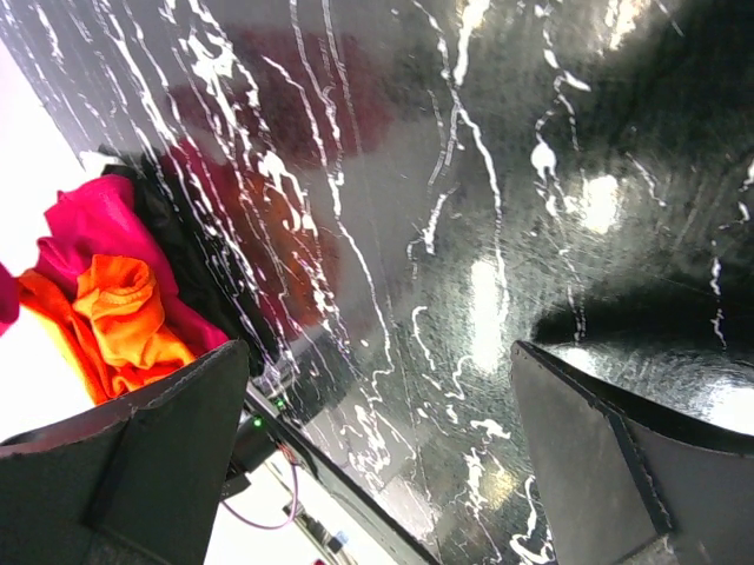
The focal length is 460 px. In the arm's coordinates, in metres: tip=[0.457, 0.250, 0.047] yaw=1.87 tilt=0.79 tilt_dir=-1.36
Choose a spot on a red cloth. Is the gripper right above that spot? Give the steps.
Red cloth: pixel (92, 220)
Spot straight below the gripper: (448, 289)
Error right in the picture ≈ -0.314 m
Error up in the picture ≈ -0.107 m (measured parallel to the ground, though from here the point appears above the landing spot)
Picture right, in the arm's axes = (cos(yaw), sin(yaw)) = (cos(1.87), sin(1.87)) = (-0.295, 0.956)
Picture up, in the arm's axes = (-sin(yaw), cos(yaw)) = (-0.956, -0.295)
Move = error right × picture right + error up × picture up = -0.314 × (-0.295, 0.956) + (-0.107) × (-0.956, -0.295) = (0.195, -0.269) m
Target = tip + move = (0.457, 0.250) + (0.195, -0.269) = (0.652, -0.019) m
Length of the move = √(0.195² + (-0.269)²) = 0.332 m
Lined up (within 0.02 m)? 0.332 ≥ 0.02, so no
